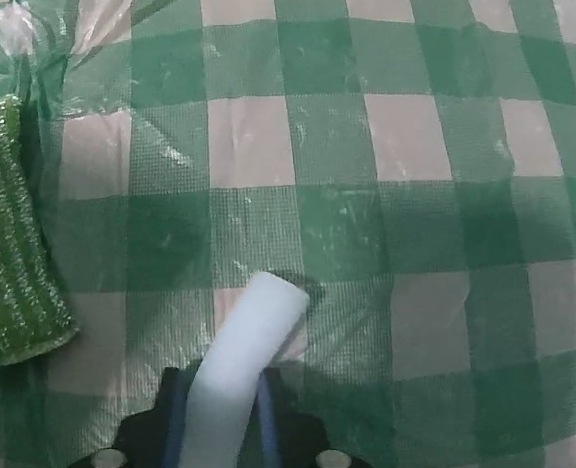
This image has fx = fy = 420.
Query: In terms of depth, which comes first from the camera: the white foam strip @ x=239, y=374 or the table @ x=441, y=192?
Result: white foam strip
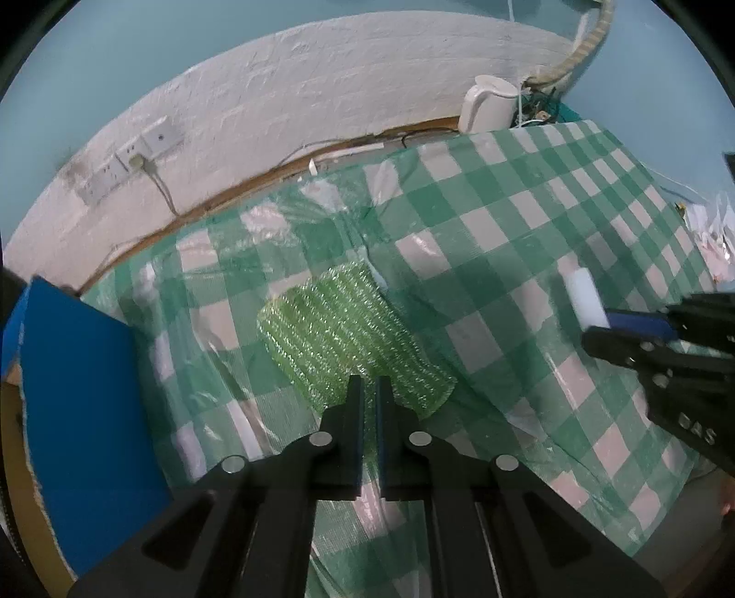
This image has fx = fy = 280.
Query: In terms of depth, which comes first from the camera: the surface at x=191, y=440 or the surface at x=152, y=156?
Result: surface at x=191, y=440
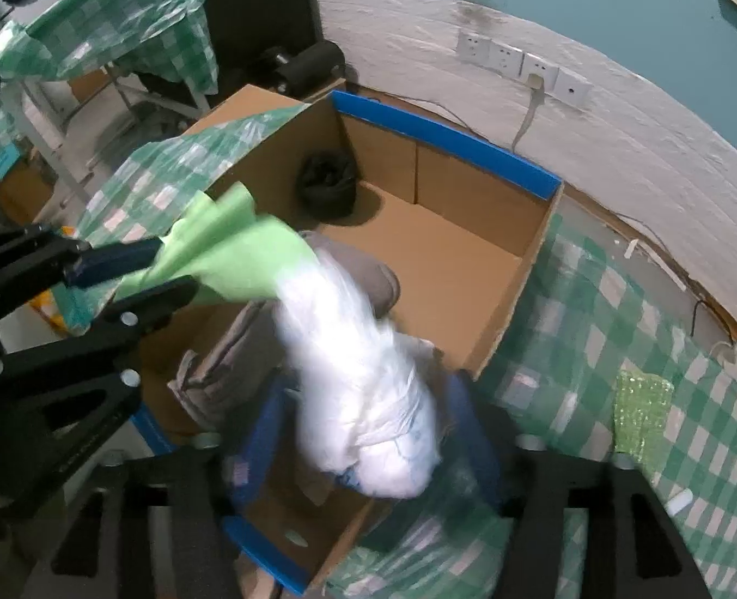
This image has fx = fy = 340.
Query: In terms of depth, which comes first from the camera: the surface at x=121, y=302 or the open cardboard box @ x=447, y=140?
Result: surface at x=121, y=302
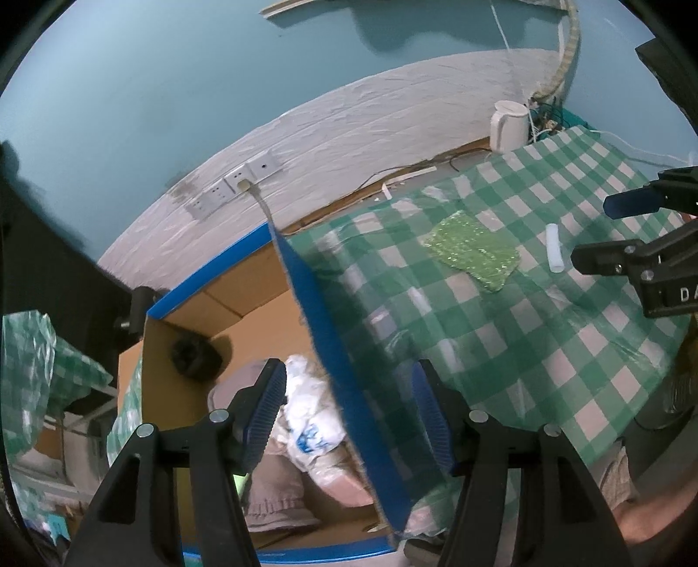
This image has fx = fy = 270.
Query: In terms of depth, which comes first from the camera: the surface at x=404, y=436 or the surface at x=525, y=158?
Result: surface at x=404, y=436
